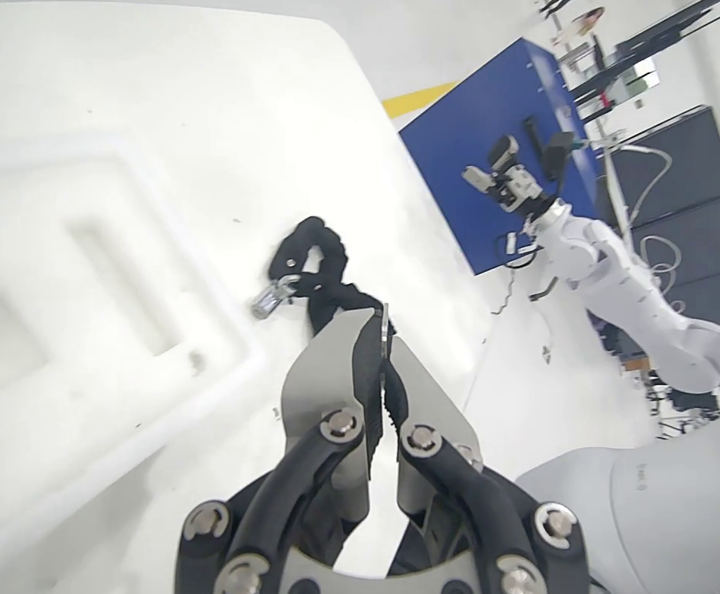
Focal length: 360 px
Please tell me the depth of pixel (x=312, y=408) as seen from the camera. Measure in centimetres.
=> That's 10.0 cm.
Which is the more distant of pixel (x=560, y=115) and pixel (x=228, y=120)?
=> Pixel (x=560, y=115) is the more distant one.
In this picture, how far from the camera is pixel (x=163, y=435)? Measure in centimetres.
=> Its depth is about 22.3 cm.
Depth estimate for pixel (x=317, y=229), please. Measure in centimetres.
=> Pixel (x=317, y=229) sits about 41.5 cm away.
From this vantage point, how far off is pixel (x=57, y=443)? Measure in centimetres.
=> I'd estimate 19.0 cm.
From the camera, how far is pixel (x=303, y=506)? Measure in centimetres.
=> Its depth is about 7.0 cm.
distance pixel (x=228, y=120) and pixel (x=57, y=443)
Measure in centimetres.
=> About 33.9 cm apart.
